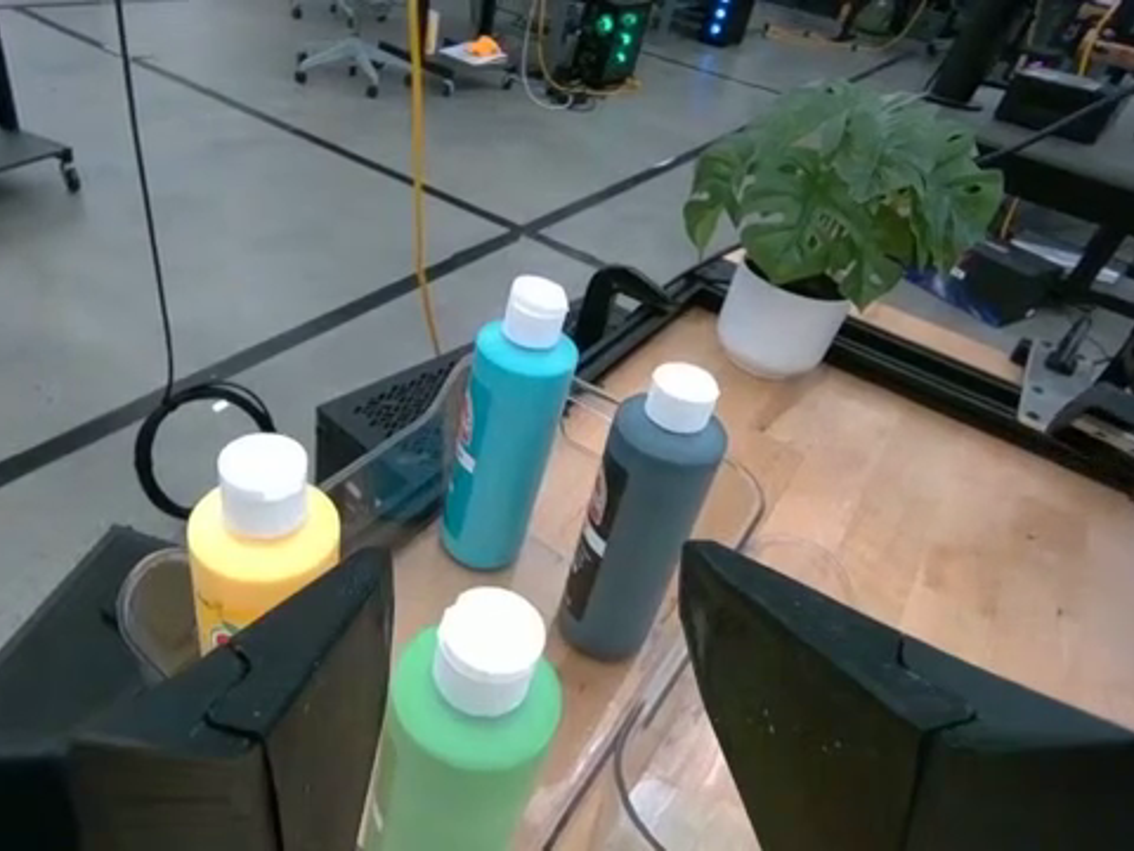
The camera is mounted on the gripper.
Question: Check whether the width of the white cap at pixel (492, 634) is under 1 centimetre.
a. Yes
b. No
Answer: b.

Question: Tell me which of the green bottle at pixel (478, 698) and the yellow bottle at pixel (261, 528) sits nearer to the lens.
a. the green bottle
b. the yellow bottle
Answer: a.

